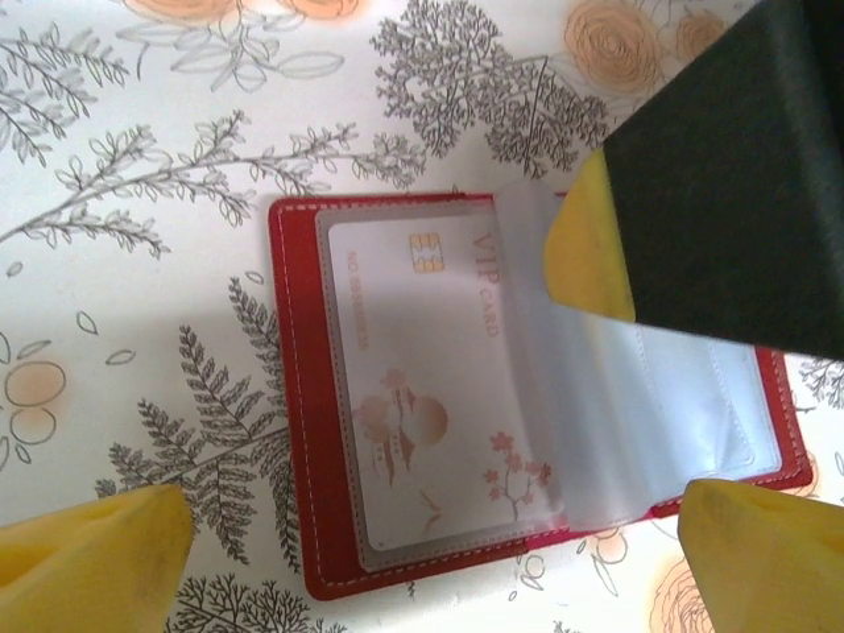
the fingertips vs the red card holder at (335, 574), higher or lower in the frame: higher
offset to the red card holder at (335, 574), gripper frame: left by 2 cm, down by 4 cm, forward by 2 cm
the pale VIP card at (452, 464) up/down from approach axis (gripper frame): down by 2 cm
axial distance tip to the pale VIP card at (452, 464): 3 cm
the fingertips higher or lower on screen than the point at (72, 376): lower
